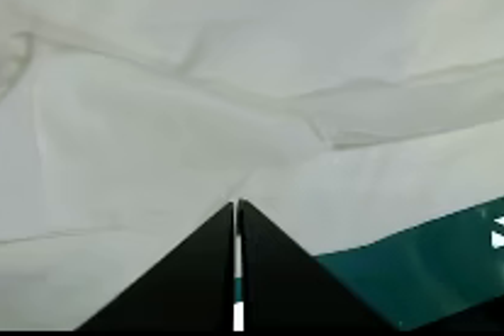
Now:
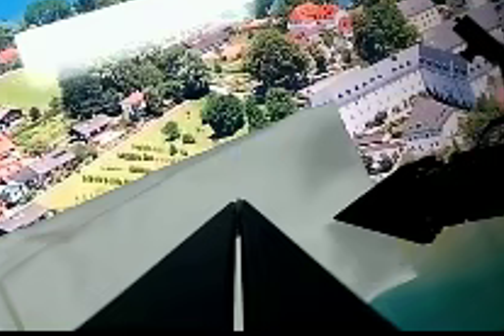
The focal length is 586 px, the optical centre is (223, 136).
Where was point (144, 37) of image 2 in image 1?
out of view
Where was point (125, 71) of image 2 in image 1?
out of view
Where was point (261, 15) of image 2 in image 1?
out of view
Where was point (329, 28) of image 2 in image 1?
out of view
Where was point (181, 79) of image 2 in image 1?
out of view
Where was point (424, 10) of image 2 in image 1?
out of view
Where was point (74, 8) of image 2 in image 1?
out of view
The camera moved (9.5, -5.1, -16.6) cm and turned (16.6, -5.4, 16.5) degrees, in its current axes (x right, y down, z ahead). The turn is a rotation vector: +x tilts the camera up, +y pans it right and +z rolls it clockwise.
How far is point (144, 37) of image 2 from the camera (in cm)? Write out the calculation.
In image 1: out of view, so can't triangulate
Depth by eye ~ 49.4 cm
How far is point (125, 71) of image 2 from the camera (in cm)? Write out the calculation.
In image 1: out of view, so can't triangulate
Depth by eye ~ 48.4 cm
